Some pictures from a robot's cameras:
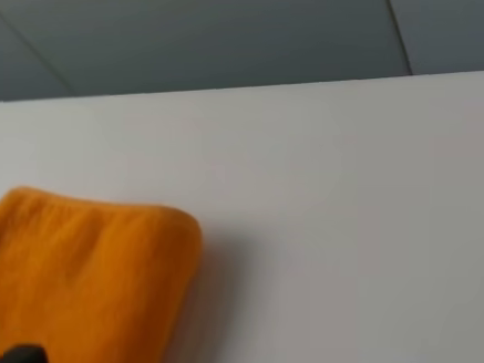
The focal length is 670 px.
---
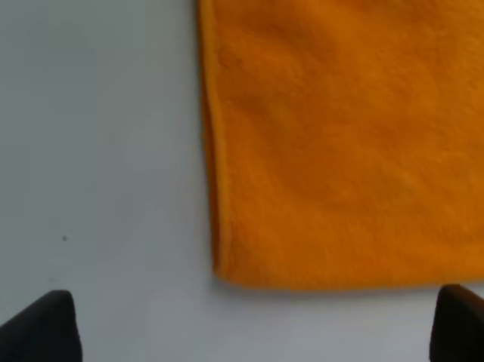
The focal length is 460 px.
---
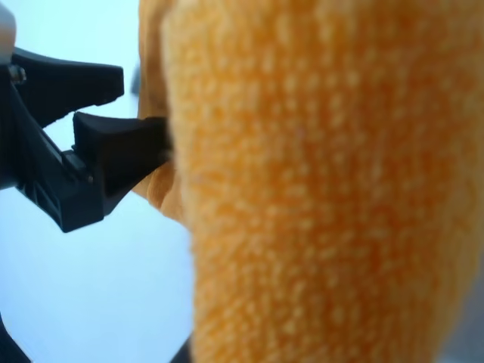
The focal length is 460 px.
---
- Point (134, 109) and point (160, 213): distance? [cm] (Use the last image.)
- 7.2 cm.
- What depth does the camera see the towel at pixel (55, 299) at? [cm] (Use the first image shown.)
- 43.6 cm.
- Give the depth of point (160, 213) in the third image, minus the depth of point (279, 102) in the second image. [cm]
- 8.5 cm.
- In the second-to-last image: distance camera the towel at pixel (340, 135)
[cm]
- 23.3 cm.
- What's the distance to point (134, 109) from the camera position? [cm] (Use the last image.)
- 31.0 cm.
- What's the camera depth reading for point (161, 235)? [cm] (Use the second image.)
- 23.3 cm.
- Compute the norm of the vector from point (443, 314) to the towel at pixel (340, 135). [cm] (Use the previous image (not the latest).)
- 13.4 cm.
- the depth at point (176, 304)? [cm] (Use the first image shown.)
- 42.1 cm.
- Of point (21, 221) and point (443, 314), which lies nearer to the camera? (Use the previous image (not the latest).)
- Point (443, 314).
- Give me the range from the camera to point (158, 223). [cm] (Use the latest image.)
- 31.8 cm.
